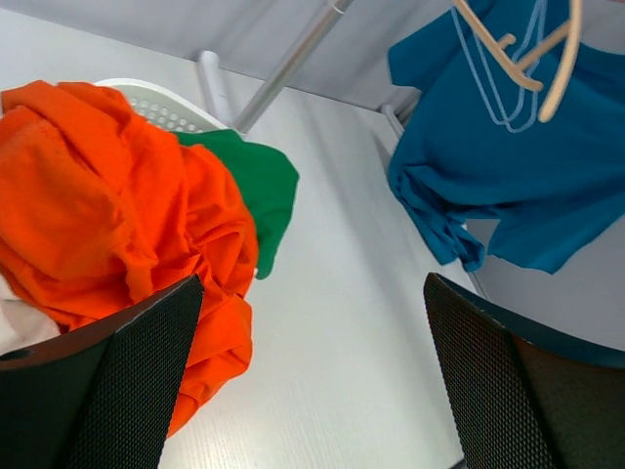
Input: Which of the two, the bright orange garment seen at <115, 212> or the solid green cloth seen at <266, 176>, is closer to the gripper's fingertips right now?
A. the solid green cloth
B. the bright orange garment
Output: B
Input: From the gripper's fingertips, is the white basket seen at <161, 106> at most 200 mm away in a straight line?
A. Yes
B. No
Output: B
